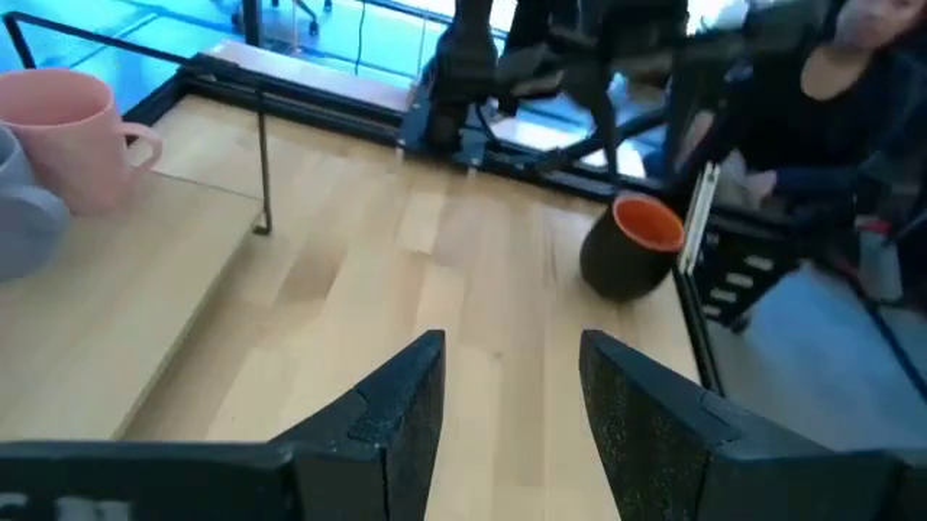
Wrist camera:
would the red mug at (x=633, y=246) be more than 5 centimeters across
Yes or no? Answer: yes
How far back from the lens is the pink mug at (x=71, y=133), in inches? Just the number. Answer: 14.5
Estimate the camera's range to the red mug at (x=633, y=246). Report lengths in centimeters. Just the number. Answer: 50.9
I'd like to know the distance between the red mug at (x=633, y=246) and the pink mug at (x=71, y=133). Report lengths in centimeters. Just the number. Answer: 52.1
